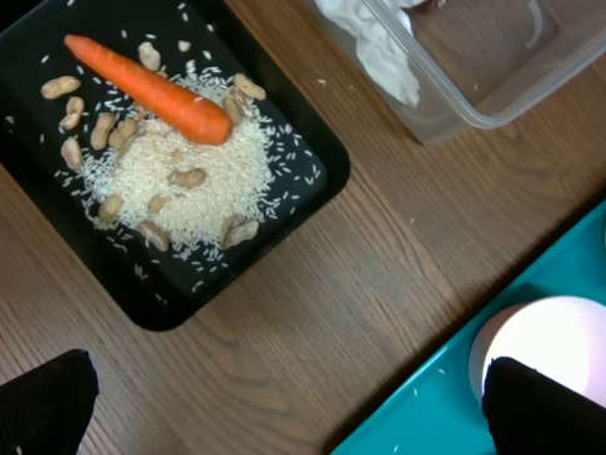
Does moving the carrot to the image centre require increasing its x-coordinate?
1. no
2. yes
2. yes
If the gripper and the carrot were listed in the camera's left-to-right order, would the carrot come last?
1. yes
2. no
2. no
